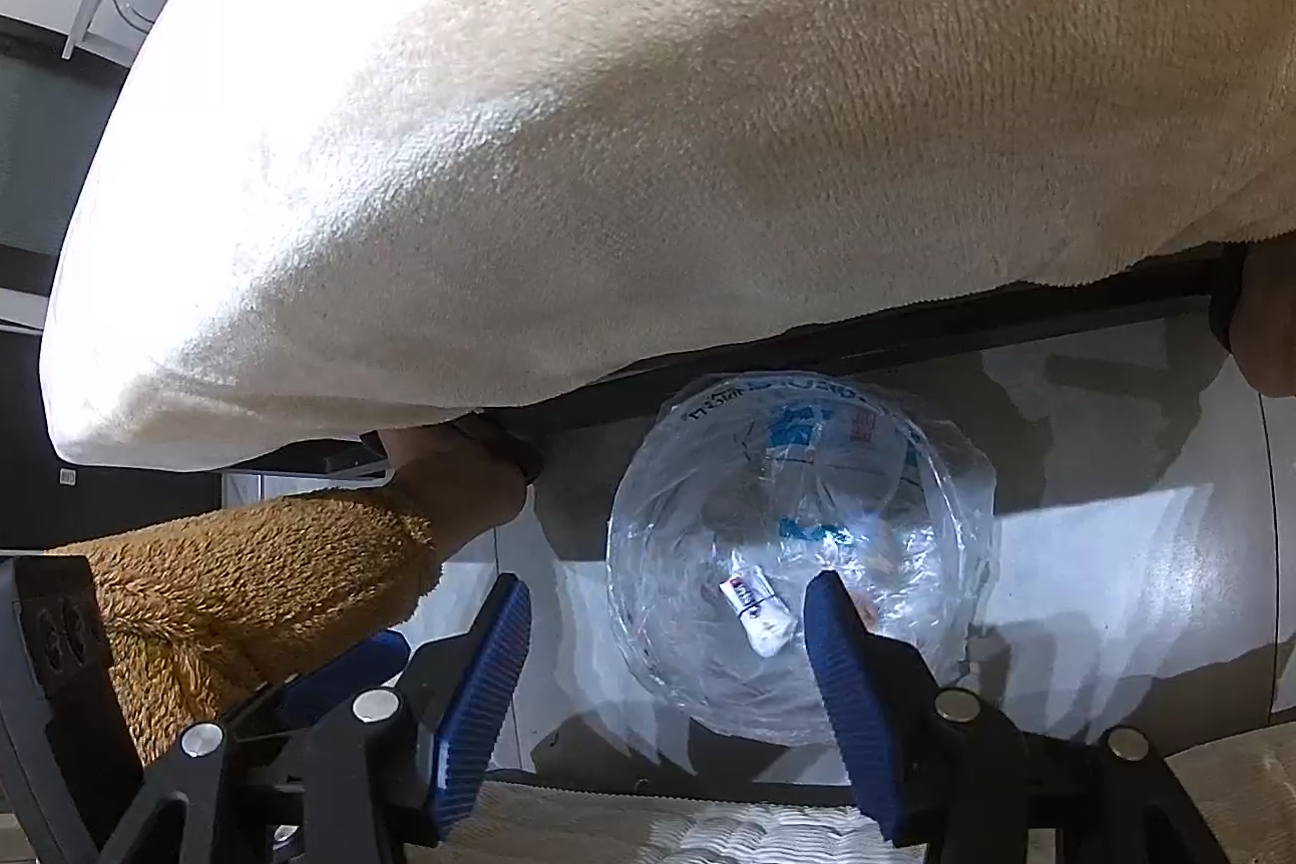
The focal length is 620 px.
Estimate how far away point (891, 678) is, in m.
0.083
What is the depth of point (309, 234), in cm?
13.7
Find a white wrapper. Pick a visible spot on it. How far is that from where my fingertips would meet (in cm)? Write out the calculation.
Where the fingertips would meet: pixel (666, 608), depth ≈ 12.9 cm
White wrapper: pixel (757, 608), depth ≈ 49.6 cm
Ahead = object depth - fingertip depth = 49.6 - 12.9 = 36.7 cm
Right of the fingertips ≈ 7.9 cm
Down from the fingertips ≈ 10.5 cm
Distance = √(ahead² + right² + down²) = √(36.7² + 7.9² + 10.5²) = 39.0 cm
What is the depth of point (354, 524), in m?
0.395
